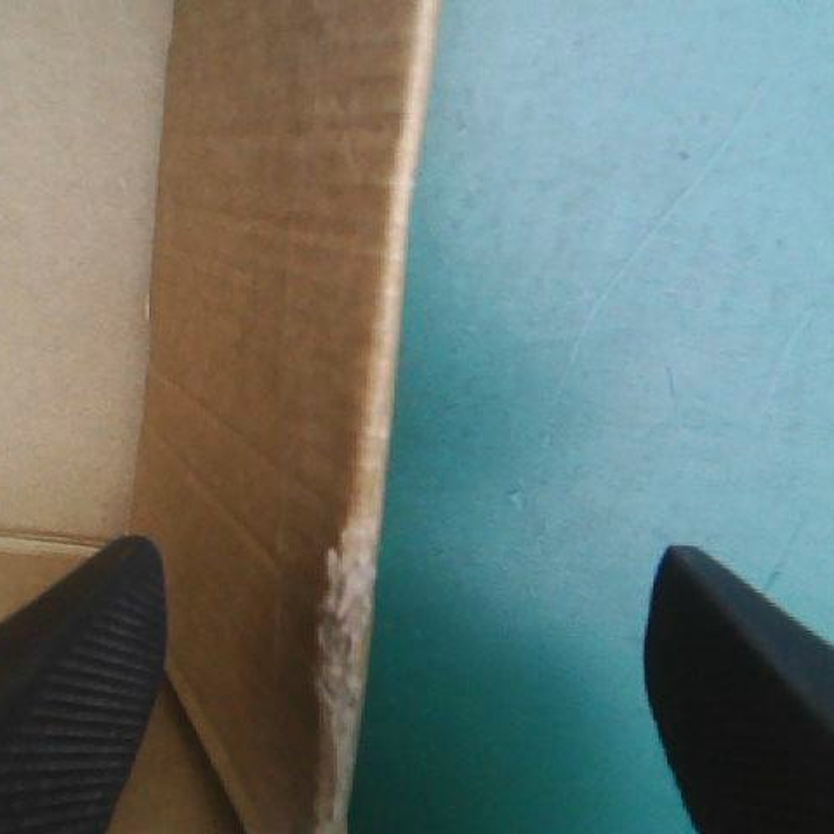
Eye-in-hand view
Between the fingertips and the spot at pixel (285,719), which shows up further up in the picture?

The fingertips

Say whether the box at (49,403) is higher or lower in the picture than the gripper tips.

Higher

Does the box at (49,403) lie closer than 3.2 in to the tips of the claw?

No

